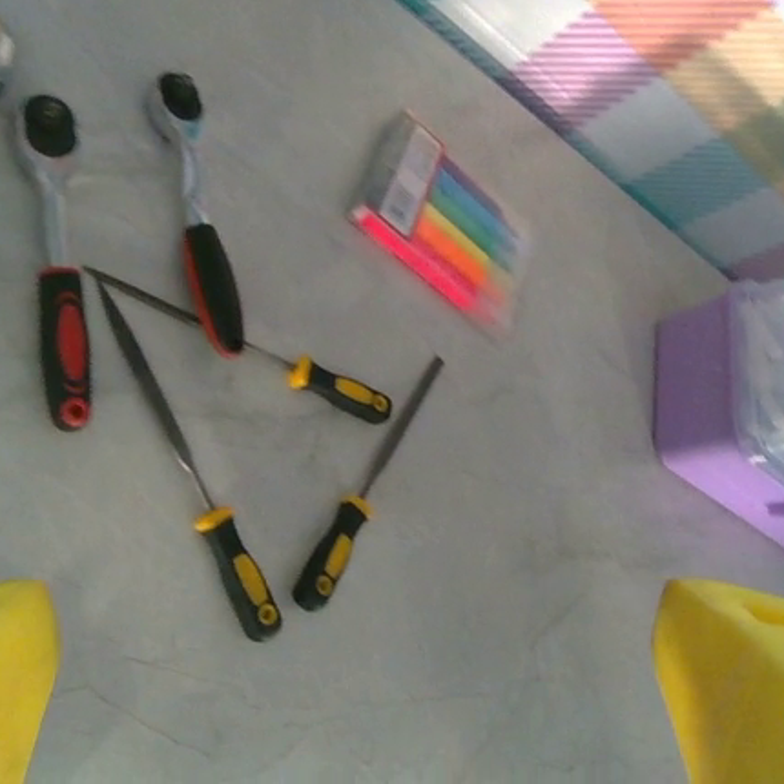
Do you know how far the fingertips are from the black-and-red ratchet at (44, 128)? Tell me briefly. The distance from the fingertips to the black-and-red ratchet at (44, 128) is 28.4 centimetres.
